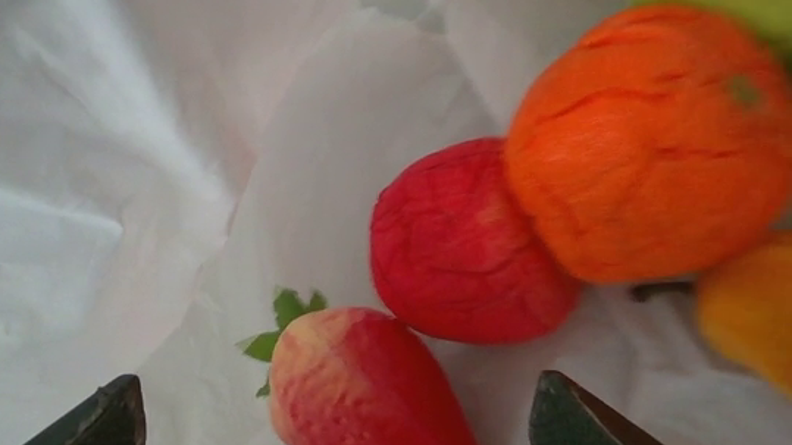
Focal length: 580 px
Q1. Is moving the gripper left a move toward the red apple at (470, 241)? True or false?
A1. false

Q2. Gripper should approach the strawberry at (381, 407). Up or down in the image?
A2. down

Q3. Is the claw hovering to the left of the strawberry at (381, 407)? True or false?
A3. true

Q4. If the robot picked up the strawberry at (381, 407) and carried it over to the red apple at (470, 241), would it move up or down in the image?
A4. up

